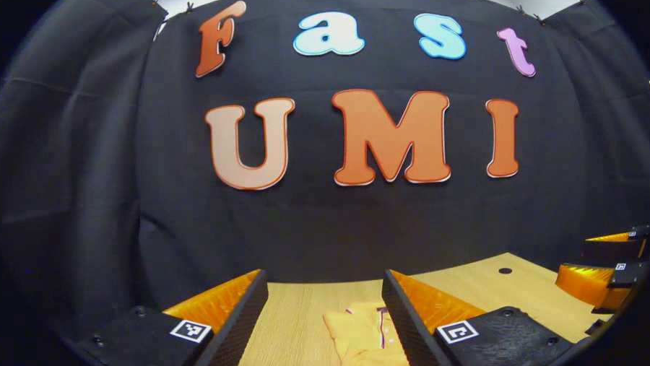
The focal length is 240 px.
Q1. Can you measure pixel (x=139, y=111) to pixel (x=242, y=89)? (Unit: millimeters) Roughly is fine. Just the number.
A1. 442

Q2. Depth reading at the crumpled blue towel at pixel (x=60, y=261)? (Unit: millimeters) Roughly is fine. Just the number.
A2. Not in the image.

Q3. between the small square black-and-white coded marker at pixel (x=188, y=330) and pixel (x=290, y=48) which is further from camera
A3. pixel (x=290, y=48)

